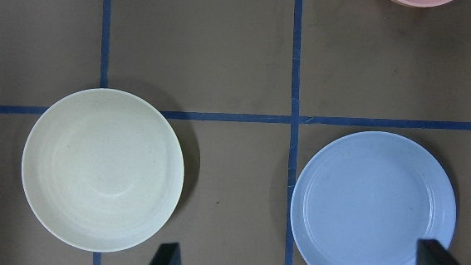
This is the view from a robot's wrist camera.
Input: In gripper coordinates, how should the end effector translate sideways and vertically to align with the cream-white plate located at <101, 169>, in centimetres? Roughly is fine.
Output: To line the gripper up with the cream-white plate located at <101, 169> in its own frame, it should move 22 centimetres to the left and 5 centimetres down.
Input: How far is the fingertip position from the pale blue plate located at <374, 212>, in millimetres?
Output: The gap from the gripper tips to the pale blue plate located at <374, 212> is around 359 millimetres.
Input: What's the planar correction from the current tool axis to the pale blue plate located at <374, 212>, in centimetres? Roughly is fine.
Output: Aligning the claw with the pale blue plate located at <374, 212> in the gripper frame takes 12 centimetres to the right and 11 centimetres down.
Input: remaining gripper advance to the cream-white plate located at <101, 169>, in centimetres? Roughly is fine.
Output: Only counting the approach direction, the cream-white plate located at <101, 169> is forward of the fingertip plane by 33 centimetres.
